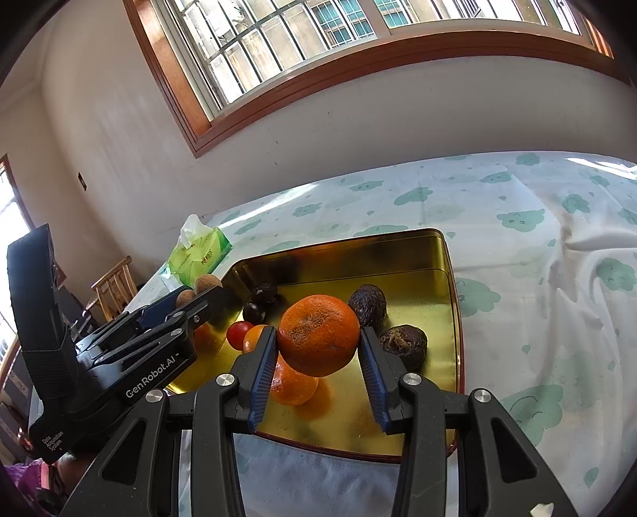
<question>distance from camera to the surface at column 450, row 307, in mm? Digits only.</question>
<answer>182</answer>
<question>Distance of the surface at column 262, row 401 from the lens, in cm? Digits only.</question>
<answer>7.9</answer>
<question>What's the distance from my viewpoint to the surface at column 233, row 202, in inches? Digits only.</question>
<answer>35.2</answer>
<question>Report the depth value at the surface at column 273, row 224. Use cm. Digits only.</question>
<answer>47.9</answer>
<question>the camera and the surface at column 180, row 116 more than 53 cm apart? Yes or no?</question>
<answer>Yes.</answer>
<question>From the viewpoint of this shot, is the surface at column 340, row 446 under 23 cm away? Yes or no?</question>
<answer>Yes.</answer>
